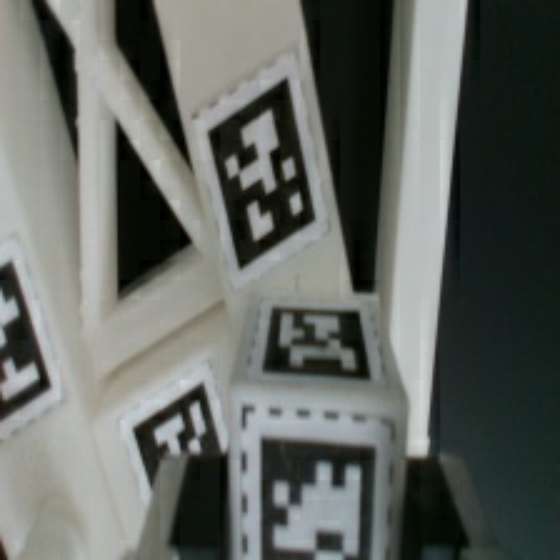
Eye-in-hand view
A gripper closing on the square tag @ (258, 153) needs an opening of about 0.026 meters.
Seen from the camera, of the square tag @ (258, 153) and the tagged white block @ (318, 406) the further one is the square tag.
